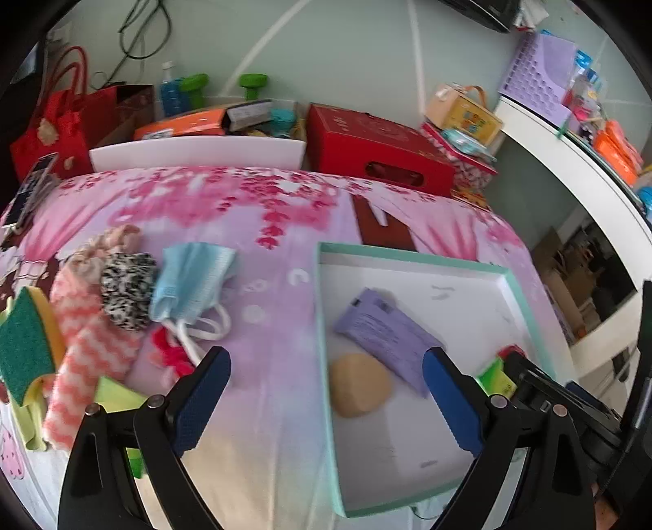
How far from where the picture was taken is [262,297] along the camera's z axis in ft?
0.728

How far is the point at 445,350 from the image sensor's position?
0.226 m

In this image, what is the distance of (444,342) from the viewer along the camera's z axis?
23.5 centimetres

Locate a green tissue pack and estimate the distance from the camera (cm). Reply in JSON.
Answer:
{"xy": [495, 377], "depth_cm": 19.0}

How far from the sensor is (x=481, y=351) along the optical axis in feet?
0.782

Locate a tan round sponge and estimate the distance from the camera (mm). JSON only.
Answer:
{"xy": [359, 389], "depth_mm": 173}

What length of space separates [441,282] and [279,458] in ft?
0.847

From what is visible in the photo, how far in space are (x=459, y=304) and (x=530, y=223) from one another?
1.369 metres

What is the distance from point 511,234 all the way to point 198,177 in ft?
1.999

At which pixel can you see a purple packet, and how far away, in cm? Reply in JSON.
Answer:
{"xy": [387, 332], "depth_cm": 20.5}

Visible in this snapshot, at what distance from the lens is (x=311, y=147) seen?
491mm

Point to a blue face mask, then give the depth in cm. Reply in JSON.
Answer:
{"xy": [188, 281], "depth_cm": 17.7}

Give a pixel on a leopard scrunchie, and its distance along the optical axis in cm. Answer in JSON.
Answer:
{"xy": [126, 290], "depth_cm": 14.7}

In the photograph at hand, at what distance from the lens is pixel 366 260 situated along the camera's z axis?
26.4 centimetres

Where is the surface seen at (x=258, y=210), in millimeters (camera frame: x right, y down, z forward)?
(-81, -86, 292)

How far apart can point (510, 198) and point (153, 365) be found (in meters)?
1.366

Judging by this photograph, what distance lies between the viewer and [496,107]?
1.686 feet

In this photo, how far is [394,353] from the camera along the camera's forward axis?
0.194 meters

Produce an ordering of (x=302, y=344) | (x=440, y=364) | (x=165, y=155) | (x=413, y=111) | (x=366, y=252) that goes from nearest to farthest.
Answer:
(x=440, y=364)
(x=302, y=344)
(x=366, y=252)
(x=165, y=155)
(x=413, y=111)

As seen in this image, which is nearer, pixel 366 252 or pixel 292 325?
pixel 292 325

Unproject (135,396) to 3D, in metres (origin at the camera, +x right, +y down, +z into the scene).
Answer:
(-0.128, 0.078, 0.119)

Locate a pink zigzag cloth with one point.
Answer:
(86,355)

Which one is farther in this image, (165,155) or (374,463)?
(165,155)
